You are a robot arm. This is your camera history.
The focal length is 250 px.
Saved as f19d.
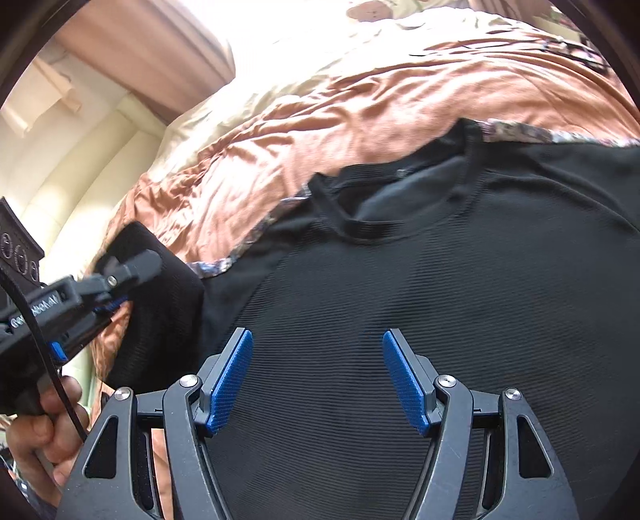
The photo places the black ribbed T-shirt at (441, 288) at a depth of 20 cm.
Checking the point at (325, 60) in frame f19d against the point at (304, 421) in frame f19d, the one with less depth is the point at (304, 421) in frame f19d.
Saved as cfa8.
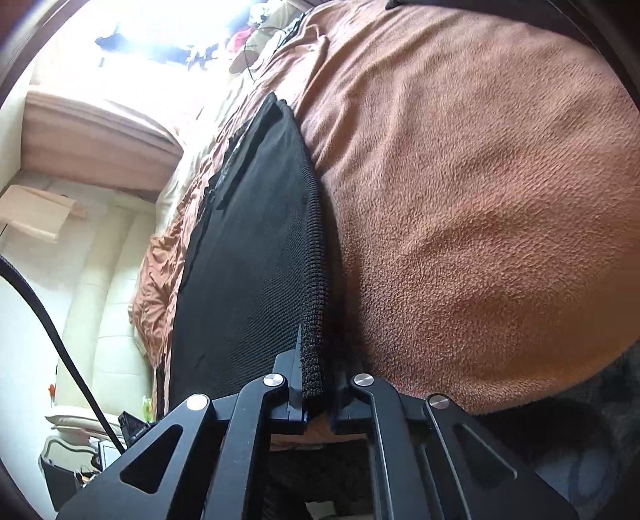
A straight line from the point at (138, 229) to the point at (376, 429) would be 219 cm long.
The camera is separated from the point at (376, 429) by 6 cm.
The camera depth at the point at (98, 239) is 138 cm.
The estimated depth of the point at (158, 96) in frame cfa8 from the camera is 132 cm.
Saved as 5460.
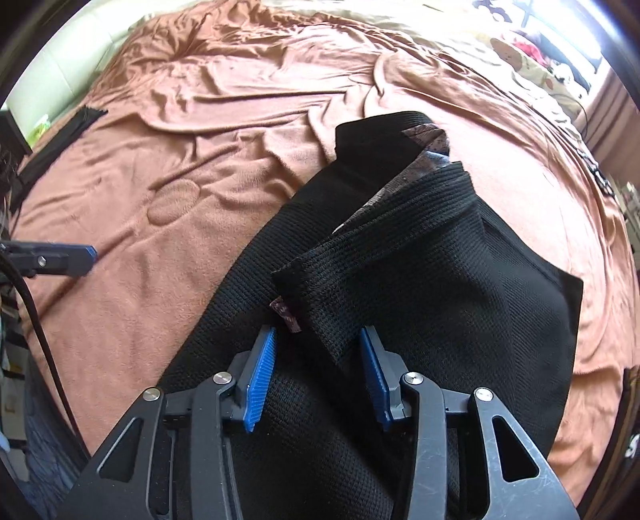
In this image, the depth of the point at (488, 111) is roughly 33 cm.
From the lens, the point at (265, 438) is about 11 cm away.
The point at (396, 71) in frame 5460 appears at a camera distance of 34 cm.
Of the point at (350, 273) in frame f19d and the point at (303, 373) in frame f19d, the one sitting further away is the point at (350, 273) in frame f19d.
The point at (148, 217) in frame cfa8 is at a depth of 178 cm.
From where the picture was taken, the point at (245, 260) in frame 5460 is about 14 cm away.
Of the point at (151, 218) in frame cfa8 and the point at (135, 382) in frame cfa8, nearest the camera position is the point at (135, 382) in frame cfa8.
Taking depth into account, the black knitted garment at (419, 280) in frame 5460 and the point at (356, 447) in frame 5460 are 9 cm apart.
